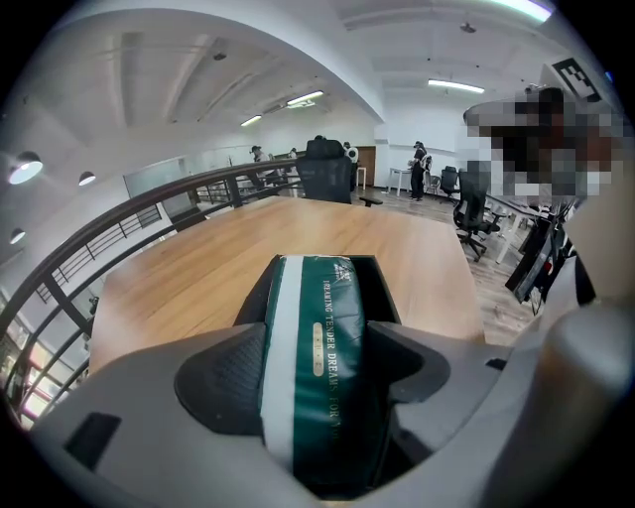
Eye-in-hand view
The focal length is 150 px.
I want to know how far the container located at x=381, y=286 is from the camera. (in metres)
About 0.14 metres.
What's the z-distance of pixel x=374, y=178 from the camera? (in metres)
4.54 metres.
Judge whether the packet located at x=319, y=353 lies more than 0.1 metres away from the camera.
no
